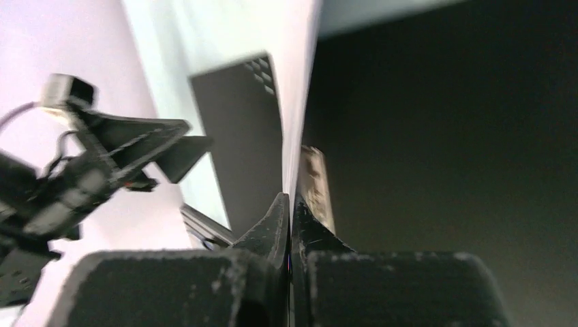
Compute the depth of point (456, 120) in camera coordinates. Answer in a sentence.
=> The depth is 7.5in.
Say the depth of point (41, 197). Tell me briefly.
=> Depth: 12.4in.
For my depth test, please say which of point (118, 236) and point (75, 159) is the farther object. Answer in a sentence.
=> It's point (118, 236).
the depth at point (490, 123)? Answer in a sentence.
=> The camera is 6.9in from point (490, 123).
